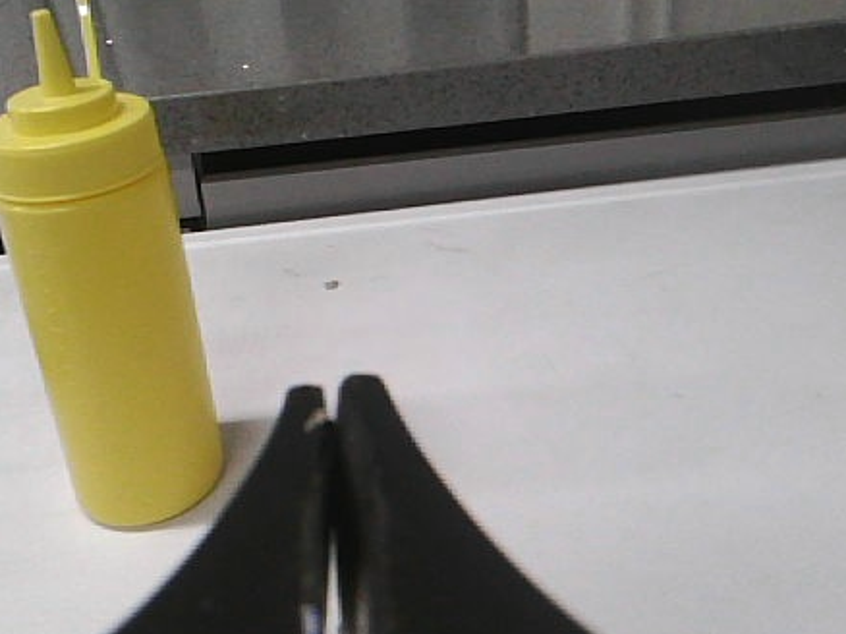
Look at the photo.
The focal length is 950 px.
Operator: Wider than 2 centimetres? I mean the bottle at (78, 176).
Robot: yes
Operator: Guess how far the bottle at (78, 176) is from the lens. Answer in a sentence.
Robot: The bottle at (78, 176) is at a depth of 31.6 centimetres.
